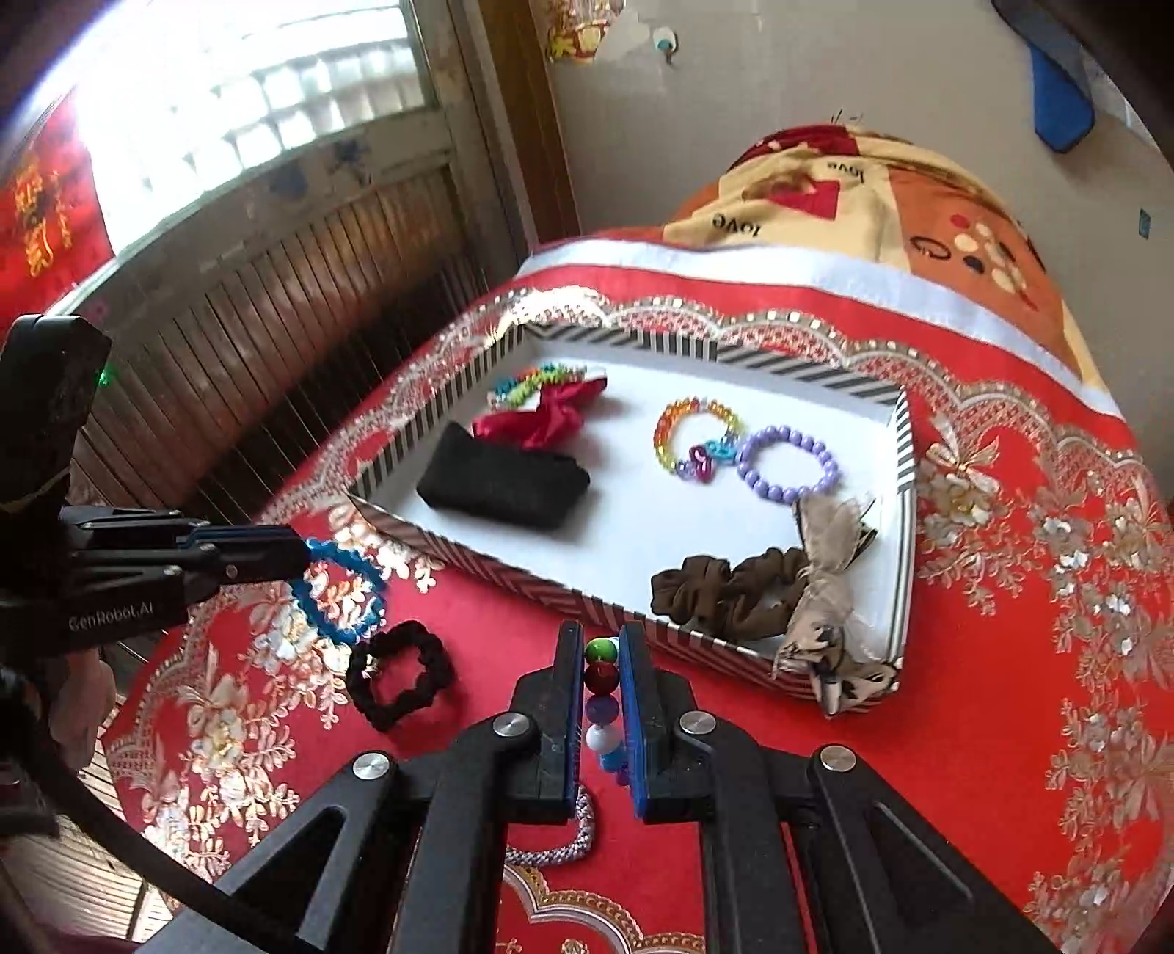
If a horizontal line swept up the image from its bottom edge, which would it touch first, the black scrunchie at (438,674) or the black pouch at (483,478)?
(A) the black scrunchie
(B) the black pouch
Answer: A
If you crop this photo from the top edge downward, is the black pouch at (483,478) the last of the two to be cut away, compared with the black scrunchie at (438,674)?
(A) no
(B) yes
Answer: A
